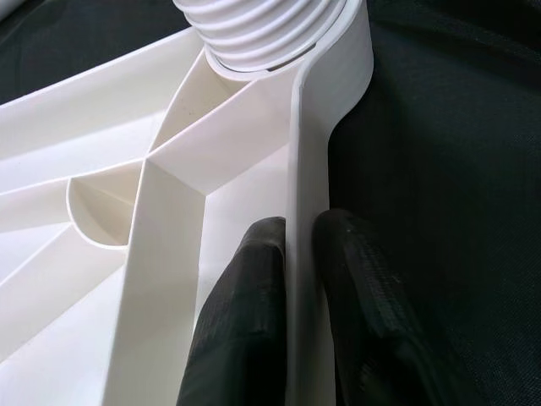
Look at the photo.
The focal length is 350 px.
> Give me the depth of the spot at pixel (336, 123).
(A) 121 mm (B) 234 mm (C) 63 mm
(A) 121 mm
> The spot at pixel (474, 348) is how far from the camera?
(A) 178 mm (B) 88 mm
(B) 88 mm
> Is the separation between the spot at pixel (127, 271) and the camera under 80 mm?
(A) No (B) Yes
(A) No
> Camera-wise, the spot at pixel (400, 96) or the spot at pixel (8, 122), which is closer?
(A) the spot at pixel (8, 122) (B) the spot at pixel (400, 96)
(B) the spot at pixel (400, 96)
